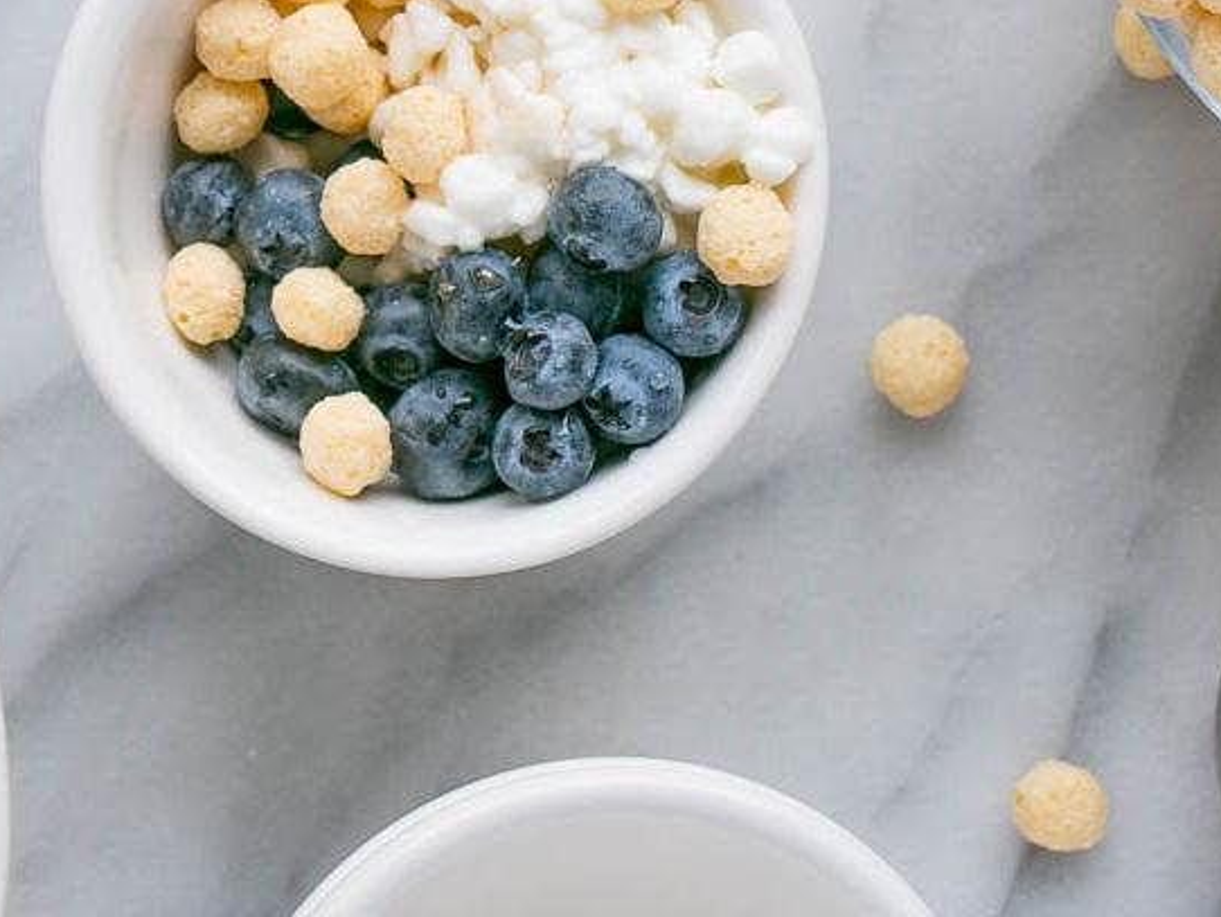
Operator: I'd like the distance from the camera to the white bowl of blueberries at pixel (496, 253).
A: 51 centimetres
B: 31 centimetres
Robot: A
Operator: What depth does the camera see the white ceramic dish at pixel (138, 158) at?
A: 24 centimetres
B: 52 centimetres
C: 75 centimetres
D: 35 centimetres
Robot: B
